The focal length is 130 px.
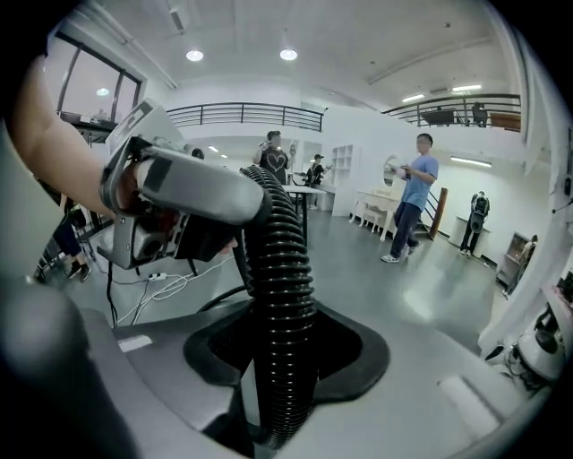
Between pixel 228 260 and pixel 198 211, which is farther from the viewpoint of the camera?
pixel 228 260

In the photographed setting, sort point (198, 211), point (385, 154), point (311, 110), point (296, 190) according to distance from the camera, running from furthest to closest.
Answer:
1. point (311, 110)
2. point (385, 154)
3. point (296, 190)
4. point (198, 211)

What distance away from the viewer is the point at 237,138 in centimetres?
406.8

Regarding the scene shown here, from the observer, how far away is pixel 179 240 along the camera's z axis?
118 millimetres

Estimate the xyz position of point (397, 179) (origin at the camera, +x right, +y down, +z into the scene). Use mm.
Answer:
(2120, -1007, 2071)

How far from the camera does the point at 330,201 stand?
3784mm

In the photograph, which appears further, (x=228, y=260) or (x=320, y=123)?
(x=320, y=123)

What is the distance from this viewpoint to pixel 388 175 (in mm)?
2256

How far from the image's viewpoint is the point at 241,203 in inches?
2.68

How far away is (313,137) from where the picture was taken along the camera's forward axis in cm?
457.7

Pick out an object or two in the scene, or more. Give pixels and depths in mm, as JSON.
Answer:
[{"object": "hose", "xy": [278, 269], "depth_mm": 86}]

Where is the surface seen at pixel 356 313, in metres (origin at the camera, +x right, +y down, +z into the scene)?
(0.535, 0.614, 0.871)

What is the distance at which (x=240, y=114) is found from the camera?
144.36 inches

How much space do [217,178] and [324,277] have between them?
134.6 cm

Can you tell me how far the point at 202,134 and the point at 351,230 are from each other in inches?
216.29

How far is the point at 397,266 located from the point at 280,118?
554.9 cm

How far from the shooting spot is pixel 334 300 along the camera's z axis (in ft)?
3.264

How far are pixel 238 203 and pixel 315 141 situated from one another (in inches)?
232.93
